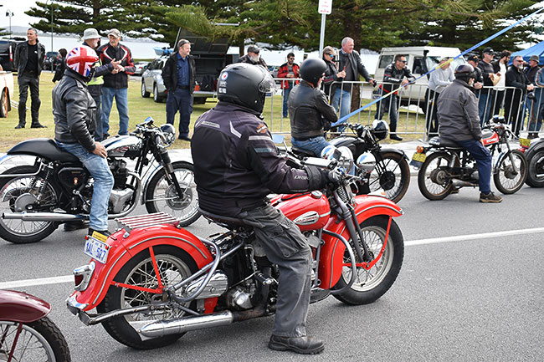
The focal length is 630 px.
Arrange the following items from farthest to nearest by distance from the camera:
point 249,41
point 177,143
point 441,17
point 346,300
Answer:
point 249,41, point 441,17, point 177,143, point 346,300

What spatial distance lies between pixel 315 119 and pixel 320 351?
363cm

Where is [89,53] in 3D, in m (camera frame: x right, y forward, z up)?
(-1.69, 5.89, 1.18)

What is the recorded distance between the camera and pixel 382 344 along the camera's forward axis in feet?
13.9

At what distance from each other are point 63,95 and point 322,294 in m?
3.16

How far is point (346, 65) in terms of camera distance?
43.4 feet

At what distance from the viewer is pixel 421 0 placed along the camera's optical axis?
18.6 m

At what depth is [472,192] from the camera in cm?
959

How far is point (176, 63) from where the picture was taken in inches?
493

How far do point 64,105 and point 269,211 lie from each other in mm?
2944

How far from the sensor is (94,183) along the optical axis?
20.2ft

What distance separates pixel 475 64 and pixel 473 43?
67.2ft

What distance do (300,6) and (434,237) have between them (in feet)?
45.0

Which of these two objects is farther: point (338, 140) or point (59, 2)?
point (59, 2)

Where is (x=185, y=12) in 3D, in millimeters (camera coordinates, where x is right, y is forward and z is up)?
(-2776, 20312, 5418)

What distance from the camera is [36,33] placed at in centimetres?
1402

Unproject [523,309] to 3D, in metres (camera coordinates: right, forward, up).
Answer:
(1.94, 4.90, -1.00)

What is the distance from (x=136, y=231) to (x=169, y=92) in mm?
9262

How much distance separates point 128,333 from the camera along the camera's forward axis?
385 centimetres

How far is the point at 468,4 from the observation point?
19.5 meters

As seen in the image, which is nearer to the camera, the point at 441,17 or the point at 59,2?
the point at 441,17

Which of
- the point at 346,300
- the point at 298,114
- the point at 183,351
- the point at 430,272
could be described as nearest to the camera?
the point at 183,351

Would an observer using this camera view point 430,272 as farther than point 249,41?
No
